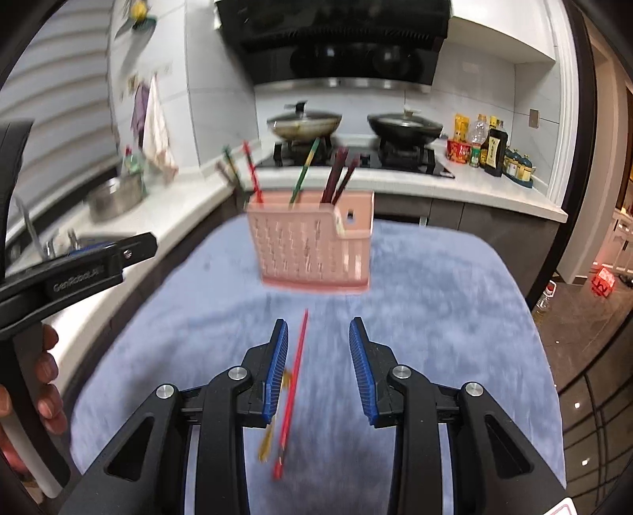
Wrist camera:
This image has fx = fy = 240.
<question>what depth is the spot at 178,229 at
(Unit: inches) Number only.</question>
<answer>21.5</answer>
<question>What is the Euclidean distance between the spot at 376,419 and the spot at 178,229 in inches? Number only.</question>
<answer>24.6</answer>
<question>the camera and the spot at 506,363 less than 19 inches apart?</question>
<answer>yes</answer>
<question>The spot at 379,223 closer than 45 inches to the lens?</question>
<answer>yes</answer>
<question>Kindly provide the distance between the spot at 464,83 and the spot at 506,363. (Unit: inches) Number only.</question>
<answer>51.9</answer>
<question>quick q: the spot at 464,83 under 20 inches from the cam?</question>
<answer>no</answer>
